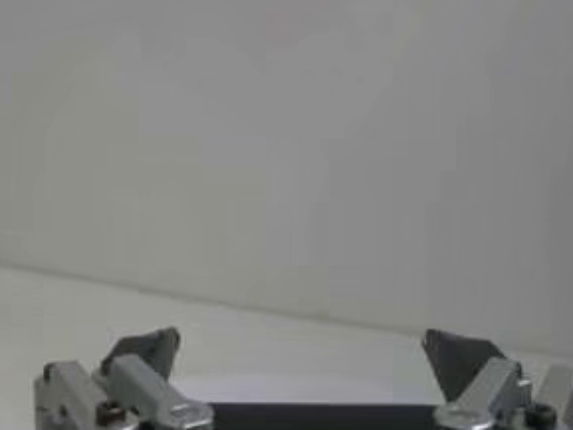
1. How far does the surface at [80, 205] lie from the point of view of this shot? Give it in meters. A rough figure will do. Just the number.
0.59
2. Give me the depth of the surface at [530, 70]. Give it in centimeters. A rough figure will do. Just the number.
50
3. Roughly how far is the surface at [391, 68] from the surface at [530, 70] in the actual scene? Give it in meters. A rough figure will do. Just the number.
0.10
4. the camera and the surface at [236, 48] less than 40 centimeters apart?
Nope.
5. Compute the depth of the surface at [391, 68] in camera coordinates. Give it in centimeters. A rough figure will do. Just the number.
52
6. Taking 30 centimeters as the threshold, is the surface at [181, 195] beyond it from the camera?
Yep.
